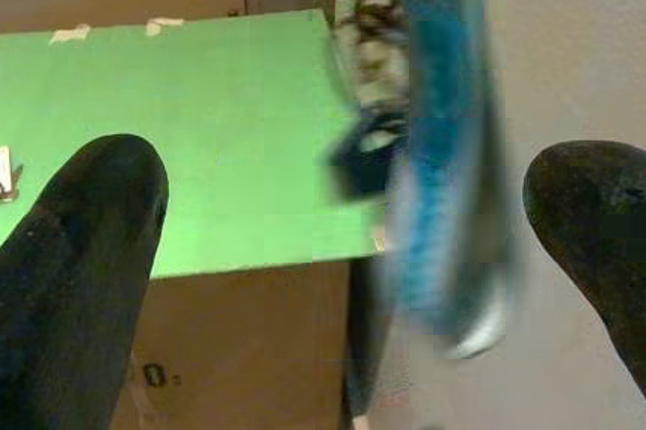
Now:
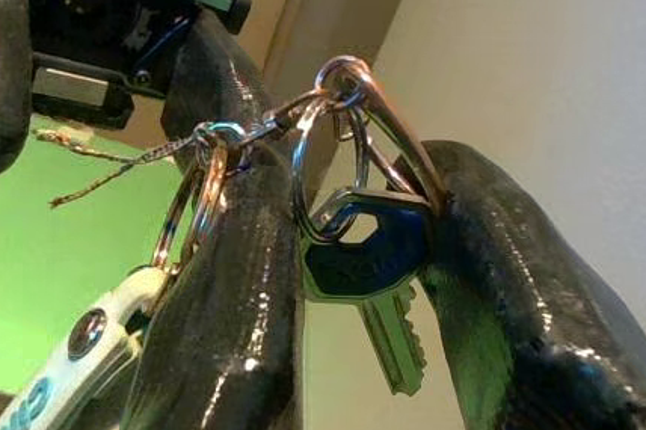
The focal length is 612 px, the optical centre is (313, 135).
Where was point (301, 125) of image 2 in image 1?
moved
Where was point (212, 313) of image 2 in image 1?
on the gripper
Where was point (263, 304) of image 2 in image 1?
on the gripper
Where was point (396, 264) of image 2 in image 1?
on the gripper
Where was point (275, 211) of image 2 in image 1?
on the gripper
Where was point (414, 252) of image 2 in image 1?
on the gripper
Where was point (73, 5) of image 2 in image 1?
out of view
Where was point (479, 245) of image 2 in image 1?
on the gripper
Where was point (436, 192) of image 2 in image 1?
on the gripper
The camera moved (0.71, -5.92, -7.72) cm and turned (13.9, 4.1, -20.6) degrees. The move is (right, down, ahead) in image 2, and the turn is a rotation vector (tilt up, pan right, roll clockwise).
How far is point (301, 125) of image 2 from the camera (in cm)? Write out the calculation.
In image 1: it moved, so can't triangulate
Depth: about 9.7 cm
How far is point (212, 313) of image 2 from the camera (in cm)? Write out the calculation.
In image 1: it moves with the camera, so can't triangulate
Depth: about 6.1 cm
